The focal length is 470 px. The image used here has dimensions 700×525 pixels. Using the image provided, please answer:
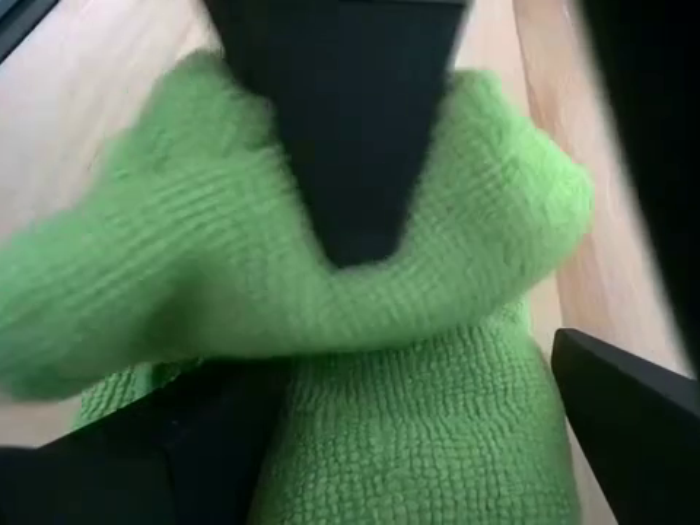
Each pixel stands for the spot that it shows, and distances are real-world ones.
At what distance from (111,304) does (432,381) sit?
0.196 ft

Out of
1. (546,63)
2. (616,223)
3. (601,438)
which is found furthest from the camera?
(546,63)

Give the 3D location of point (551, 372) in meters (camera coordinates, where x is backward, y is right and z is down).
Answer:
(-0.101, 0.044, 0.024)

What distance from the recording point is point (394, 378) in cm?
9.6

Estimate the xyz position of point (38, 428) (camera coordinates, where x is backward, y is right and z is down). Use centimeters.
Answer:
(-10.8, -6.8, 3.6)

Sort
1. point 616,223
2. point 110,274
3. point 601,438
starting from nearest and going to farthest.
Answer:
point 110,274 < point 601,438 < point 616,223

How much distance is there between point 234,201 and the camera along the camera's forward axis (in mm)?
70

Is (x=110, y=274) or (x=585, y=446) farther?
(x=585, y=446)

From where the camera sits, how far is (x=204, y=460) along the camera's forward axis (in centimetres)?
6.9

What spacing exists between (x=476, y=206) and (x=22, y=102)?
0.166 metres

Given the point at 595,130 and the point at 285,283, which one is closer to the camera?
the point at 285,283

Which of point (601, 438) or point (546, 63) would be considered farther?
point (546, 63)

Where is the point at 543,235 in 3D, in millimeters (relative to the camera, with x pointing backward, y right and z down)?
(-73, 31, -4)

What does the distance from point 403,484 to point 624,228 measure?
0.115 meters

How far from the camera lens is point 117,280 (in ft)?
0.214

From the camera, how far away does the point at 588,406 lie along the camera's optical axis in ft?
0.293

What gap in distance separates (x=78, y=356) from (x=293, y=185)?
37mm

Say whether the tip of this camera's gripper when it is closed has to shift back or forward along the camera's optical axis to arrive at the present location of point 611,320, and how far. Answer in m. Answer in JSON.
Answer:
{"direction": "forward", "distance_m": 0.021}

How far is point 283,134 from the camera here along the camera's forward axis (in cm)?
7.0

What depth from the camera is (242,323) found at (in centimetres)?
7.4

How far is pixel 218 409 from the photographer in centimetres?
7.3

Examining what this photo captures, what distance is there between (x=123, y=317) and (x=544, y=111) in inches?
6.73

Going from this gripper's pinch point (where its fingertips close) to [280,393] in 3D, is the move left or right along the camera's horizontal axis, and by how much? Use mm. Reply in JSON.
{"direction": "left", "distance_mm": 32}

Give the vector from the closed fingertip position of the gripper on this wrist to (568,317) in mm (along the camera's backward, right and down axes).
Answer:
(-21, 43, -4)

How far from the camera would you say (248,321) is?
0.243ft

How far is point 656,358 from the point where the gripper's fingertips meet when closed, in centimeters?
6.8
